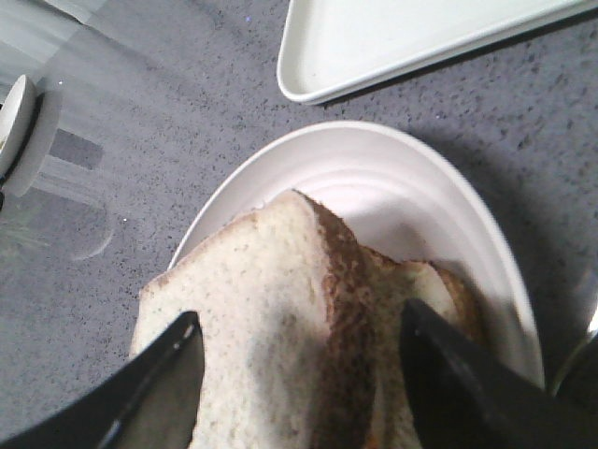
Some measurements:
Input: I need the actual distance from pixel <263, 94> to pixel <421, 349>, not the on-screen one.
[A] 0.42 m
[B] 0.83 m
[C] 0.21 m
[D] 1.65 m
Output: [C] 0.21 m
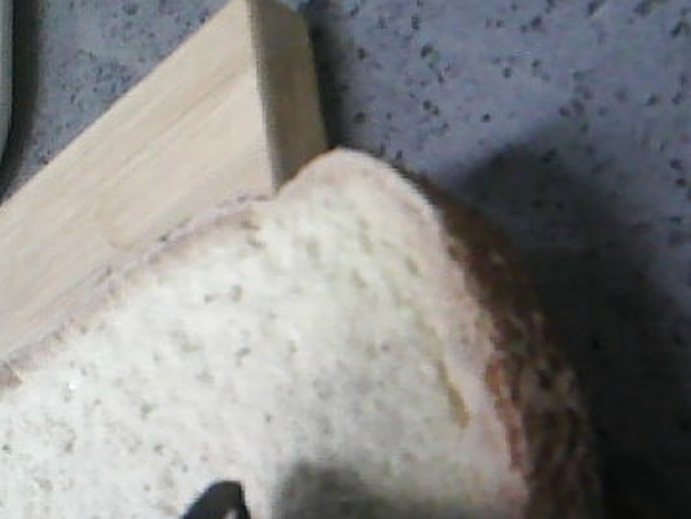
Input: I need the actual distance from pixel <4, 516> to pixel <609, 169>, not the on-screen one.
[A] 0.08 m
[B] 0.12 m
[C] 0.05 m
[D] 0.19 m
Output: [B] 0.12 m
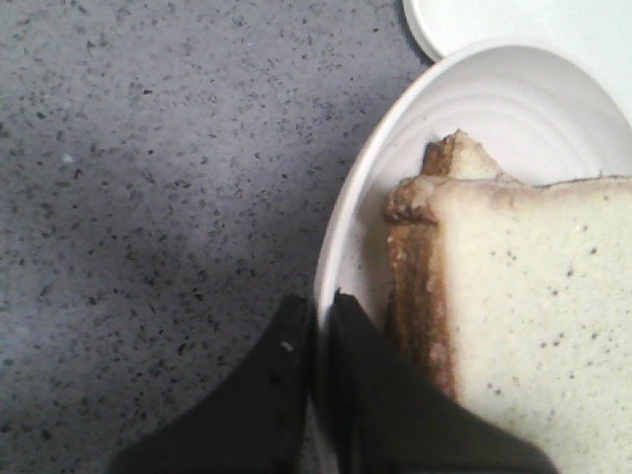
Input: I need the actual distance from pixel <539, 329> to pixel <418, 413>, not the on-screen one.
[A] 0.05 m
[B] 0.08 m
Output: [B] 0.08 m
